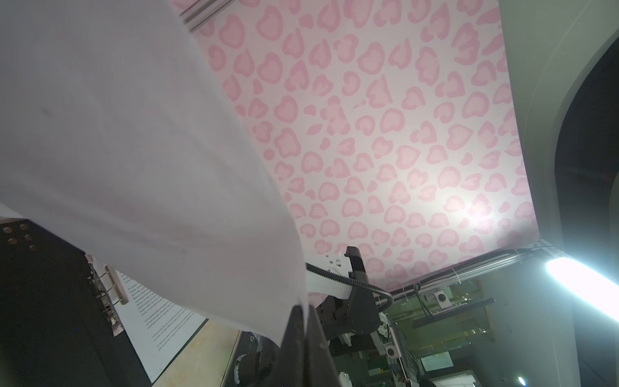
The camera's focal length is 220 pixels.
more remote of the spot at pixel (357,44) and the spot at pixel (525,194): The spot at pixel (525,194)
camera-to-spot at pixel (300,45) distance: 584 mm
farther item, the spot at pixel (307,22) vs the spot at pixel (519,229): The spot at pixel (519,229)
the spot at pixel (525,194) → the spot at pixel (343,148) length: 593 mm
the spot at pixel (389,133) range from camera: 651 mm
the spot at pixel (343,148) camera distance: 675 mm
